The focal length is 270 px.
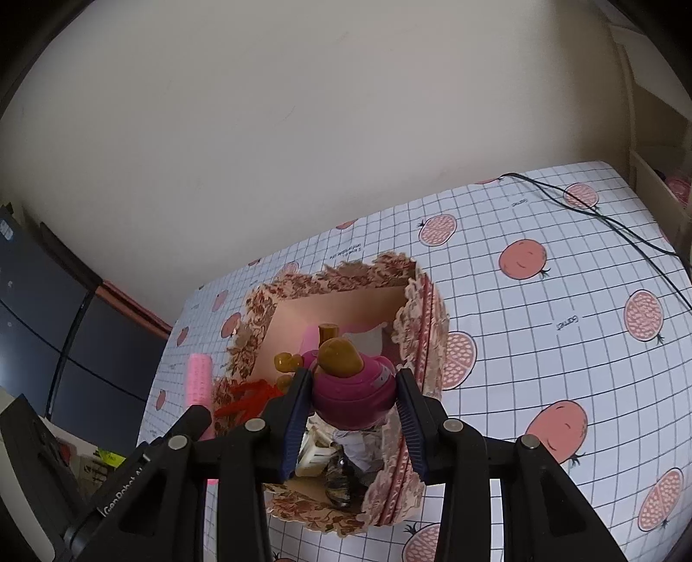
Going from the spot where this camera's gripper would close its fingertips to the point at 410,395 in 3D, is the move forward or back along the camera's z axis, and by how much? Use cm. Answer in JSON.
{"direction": "back", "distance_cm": 3.6}

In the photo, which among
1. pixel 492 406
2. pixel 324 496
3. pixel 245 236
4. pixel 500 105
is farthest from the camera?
pixel 245 236

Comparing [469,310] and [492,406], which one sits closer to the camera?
[492,406]

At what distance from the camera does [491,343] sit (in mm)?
260

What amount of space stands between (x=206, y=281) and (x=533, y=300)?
3.199 ft

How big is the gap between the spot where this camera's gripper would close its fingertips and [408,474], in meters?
0.114

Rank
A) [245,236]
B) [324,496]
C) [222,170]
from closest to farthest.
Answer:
[324,496] → [222,170] → [245,236]

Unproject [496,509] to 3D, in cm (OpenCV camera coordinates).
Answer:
(13.5, 19.0, 16.3)

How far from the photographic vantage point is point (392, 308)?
0.315 metres

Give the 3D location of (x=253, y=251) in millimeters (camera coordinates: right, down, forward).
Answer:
(-275, -150, 704)

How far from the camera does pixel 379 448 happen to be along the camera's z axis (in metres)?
0.199

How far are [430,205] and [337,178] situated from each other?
19.1 cm

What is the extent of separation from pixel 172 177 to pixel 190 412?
643mm

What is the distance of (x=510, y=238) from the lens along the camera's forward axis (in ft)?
1.021

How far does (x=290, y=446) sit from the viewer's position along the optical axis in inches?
2.93

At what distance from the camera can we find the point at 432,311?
0.791ft

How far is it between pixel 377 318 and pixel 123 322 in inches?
64.65

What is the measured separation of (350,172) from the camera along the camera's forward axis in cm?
46.8

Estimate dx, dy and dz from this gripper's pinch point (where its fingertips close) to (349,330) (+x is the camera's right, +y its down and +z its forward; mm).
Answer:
(-3, -1, 250)

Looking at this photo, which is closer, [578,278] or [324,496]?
[324,496]

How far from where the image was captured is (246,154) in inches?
17.83

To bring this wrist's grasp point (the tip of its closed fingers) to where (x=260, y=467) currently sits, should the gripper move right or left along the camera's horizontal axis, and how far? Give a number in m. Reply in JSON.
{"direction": "left", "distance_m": 0.027}

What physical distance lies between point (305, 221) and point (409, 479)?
0.552m

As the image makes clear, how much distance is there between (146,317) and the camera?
4.413 feet

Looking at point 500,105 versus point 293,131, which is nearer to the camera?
point 500,105

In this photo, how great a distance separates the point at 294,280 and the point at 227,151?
37.3cm

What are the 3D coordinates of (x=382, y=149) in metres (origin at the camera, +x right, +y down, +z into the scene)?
(0.057, -0.280, 0.417)
